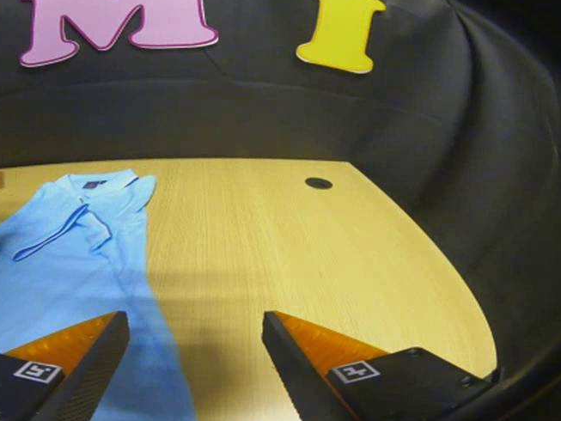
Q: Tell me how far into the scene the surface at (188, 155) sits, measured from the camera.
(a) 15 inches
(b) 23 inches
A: b
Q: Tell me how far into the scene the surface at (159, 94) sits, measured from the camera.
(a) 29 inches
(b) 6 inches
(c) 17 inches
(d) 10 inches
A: c
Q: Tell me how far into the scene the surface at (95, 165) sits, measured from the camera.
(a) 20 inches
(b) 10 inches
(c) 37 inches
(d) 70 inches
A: a
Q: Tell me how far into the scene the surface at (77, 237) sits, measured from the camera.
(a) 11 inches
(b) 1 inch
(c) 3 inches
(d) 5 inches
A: a
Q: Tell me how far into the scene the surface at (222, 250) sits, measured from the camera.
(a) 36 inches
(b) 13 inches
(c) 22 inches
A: b
